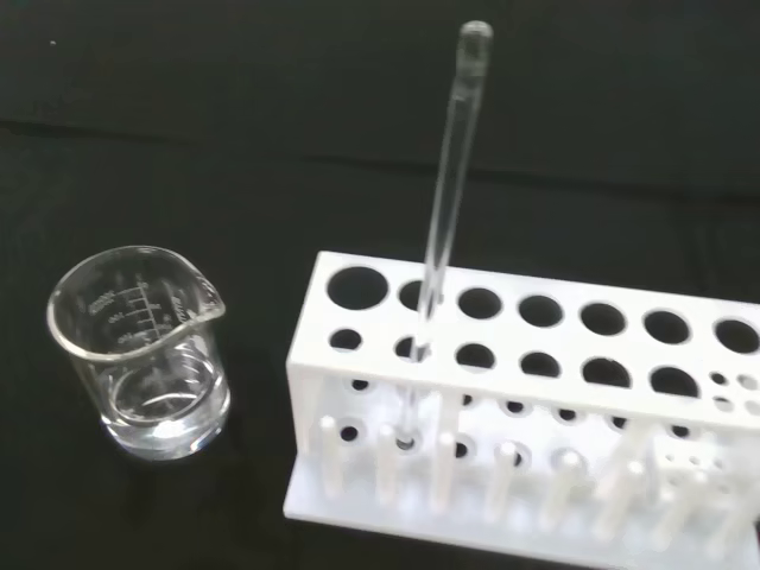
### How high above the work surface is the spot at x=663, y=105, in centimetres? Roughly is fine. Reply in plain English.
Measured up from the work surface, the spot at x=663, y=105 is at 0 centimetres.

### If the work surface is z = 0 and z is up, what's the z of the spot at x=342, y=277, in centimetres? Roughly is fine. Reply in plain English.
The spot at x=342, y=277 is 8 centimetres above the work surface.

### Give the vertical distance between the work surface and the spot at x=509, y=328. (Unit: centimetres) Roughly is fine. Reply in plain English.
The spot at x=509, y=328 is 9 centimetres above the work surface.

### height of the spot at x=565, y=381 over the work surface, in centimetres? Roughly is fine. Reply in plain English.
The spot at x=565, y=381 is 9 centimetres above the work surface.

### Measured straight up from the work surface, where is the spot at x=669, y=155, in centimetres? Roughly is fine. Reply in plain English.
Relative to the work surface, the height of the spot at x=669, y=155 is 0 centimetres.

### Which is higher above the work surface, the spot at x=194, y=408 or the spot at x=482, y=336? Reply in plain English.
The one that's higher is the spot at x=482, y=336.

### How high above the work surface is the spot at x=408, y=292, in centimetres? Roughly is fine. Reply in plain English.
Measured up from the work surface, the spot at x=408, y=292 is at 8 centimetres.

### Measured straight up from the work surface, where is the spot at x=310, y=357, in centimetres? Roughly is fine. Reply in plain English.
The spot at x=310, y=357 is 9 centimetres above the work surface.

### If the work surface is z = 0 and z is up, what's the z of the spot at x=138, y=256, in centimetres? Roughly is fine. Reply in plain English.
Relative to the work surface, the height of the spot at x=138, y=256 is 9 centimetres.

